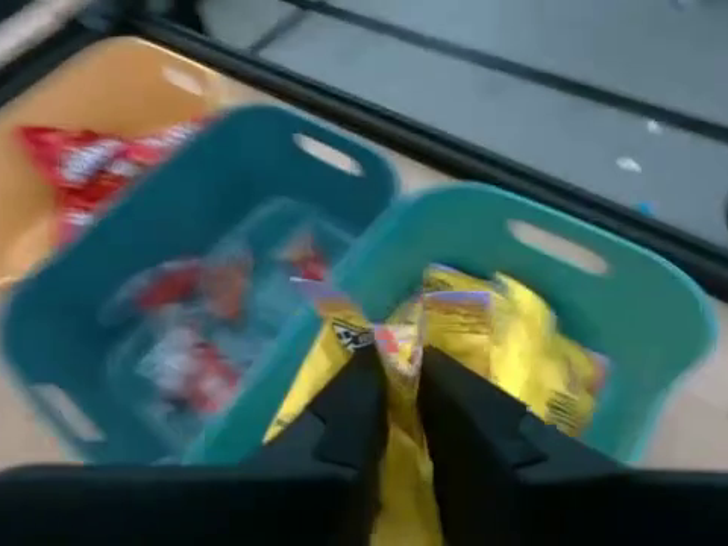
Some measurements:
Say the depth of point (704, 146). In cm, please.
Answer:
140.0 cm
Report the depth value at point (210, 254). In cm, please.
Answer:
33.5 cm
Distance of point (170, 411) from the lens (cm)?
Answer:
27.7 cm
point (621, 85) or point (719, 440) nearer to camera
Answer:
point (719, 440)
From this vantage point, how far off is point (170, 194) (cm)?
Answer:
30.3 cm
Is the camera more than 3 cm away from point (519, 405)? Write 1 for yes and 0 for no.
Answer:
1
